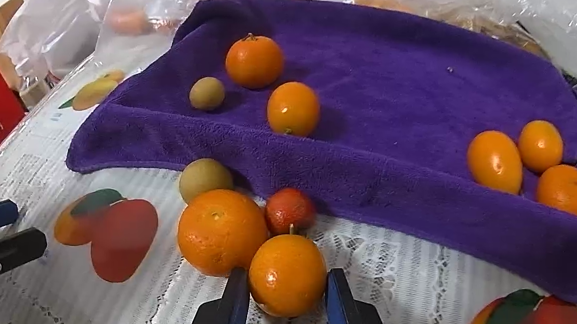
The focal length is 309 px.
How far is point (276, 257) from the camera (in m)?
0.11
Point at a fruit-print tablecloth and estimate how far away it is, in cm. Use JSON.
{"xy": [381, 273], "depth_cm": 13.4}
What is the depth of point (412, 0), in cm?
25.1
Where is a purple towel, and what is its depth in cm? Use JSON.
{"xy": [406, 98], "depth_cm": 20.3}
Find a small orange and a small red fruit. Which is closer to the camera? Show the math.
Small orange: at (286, 268), depth: about 10.7 cm
Small red fruit: at (289, 209), depth: about 13.4 cm
Comparison: 10.7 < 13.4
Closer: small orange
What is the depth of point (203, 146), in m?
0.15
